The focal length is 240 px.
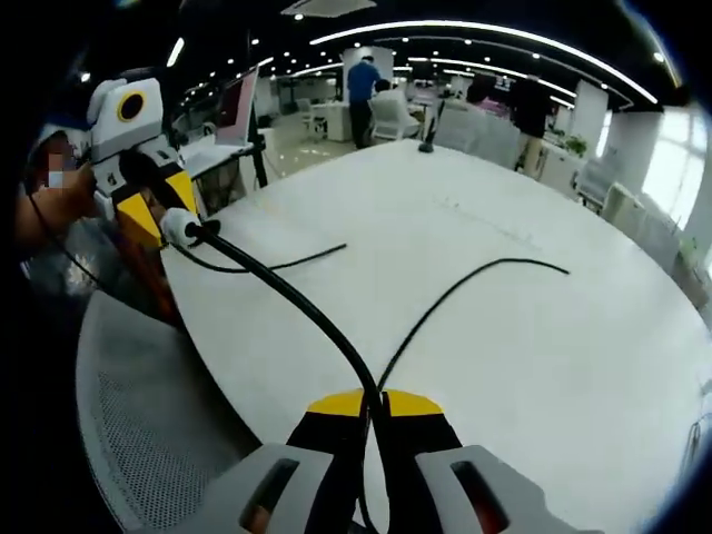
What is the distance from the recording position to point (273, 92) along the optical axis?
3.975 m

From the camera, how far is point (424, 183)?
64.1 cm

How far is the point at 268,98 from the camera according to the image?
4.017m

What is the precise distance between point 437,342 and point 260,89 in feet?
20.241

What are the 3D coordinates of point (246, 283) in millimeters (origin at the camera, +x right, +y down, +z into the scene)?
(-202, 12, 360)

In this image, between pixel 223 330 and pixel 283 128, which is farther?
pixel 283 128

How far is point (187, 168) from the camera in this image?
18.84 inches

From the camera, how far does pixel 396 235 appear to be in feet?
1.475

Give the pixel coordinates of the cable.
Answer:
(292, 298)

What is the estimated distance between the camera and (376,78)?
7.649ft

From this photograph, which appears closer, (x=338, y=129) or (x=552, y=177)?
(x=552, y=177)

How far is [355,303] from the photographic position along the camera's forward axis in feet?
1.091

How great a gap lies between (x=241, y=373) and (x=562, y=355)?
0.454m

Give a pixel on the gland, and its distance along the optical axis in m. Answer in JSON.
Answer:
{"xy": [176, 226], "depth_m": 0.105}

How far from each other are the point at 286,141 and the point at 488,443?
16.514 feet

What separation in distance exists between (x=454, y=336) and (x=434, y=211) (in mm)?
325

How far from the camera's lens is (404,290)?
34.9 cm

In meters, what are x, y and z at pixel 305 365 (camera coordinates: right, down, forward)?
(-0.074, 0.108, 0.263)

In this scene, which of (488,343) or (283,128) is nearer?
(488,343)
